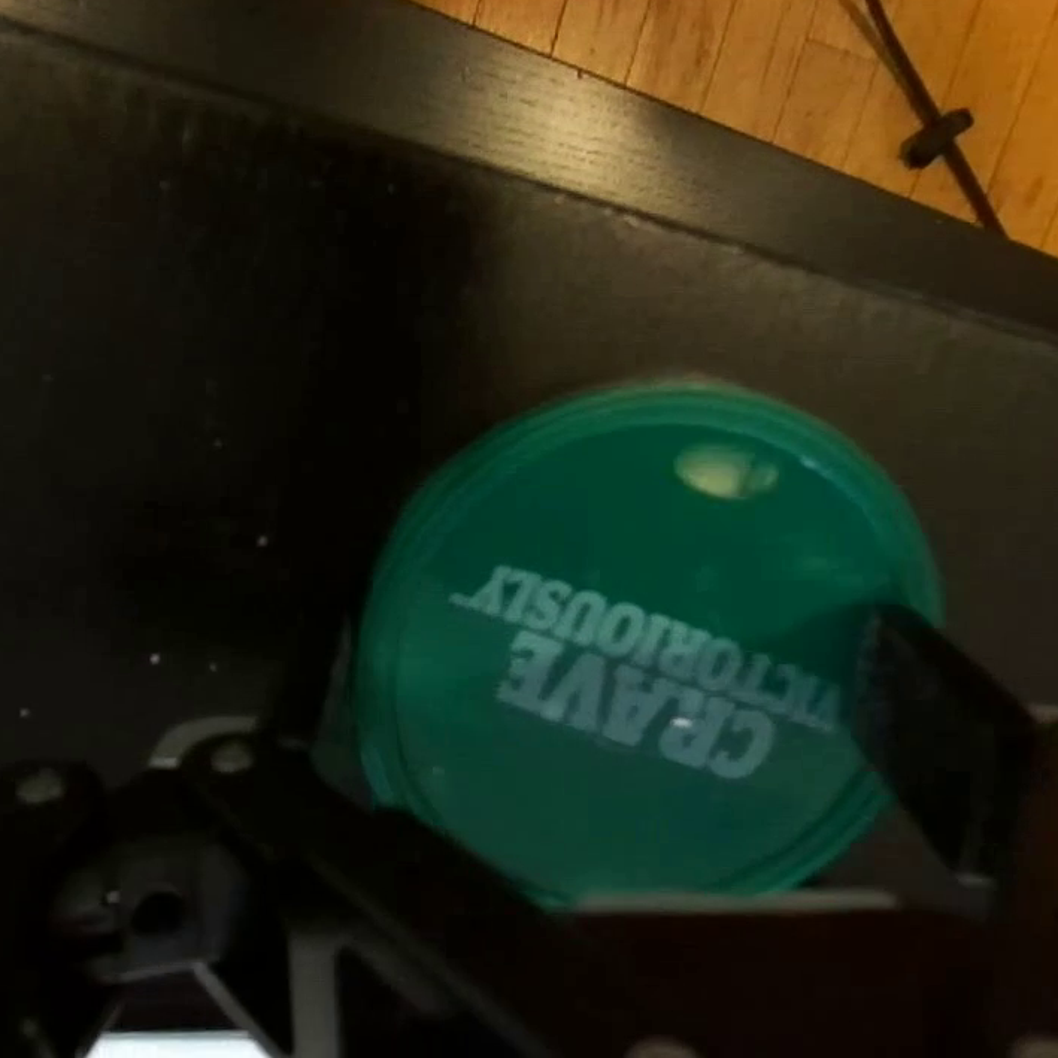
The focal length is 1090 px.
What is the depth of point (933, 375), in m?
0.16
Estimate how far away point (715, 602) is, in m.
0.15
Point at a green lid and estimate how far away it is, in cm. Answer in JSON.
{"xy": [645, 555], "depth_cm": 14.8}
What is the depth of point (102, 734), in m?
0.16
